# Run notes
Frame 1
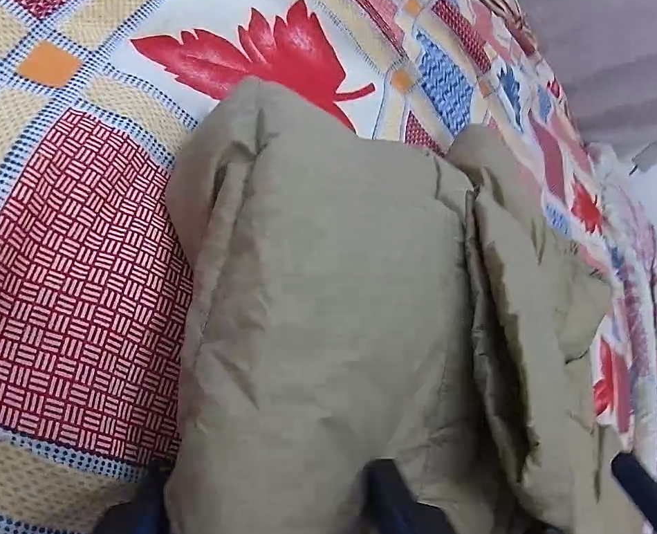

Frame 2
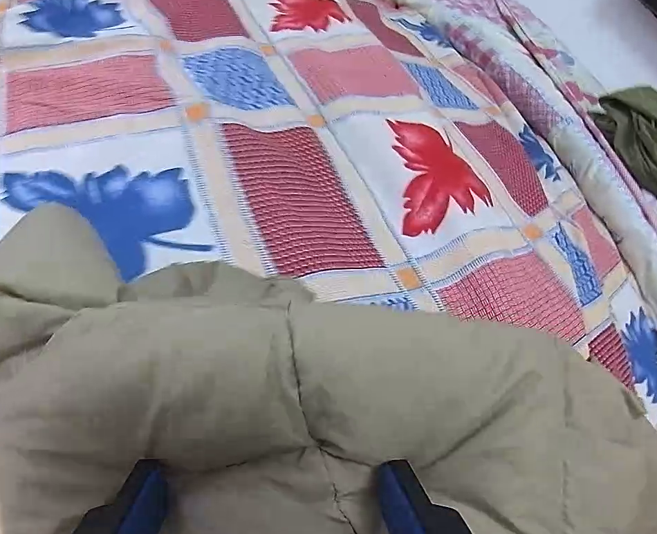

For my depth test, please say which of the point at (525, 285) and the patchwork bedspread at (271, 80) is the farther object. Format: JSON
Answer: {"result": "patchwork bedspread at (271, 80)"}
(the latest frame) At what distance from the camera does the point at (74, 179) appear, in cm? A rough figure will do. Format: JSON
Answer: {"result_cm": 25}
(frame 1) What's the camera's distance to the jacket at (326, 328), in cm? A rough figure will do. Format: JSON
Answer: {"result_cm": 10}
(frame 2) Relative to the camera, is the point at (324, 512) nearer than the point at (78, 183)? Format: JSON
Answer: {"result": true}
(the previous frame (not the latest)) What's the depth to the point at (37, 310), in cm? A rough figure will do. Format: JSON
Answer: {"result_cm": 9}
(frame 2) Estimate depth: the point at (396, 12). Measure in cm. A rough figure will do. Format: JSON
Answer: {"result_cm": 69}
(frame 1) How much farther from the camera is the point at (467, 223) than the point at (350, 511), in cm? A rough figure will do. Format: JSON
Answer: {"result_cm": 9}
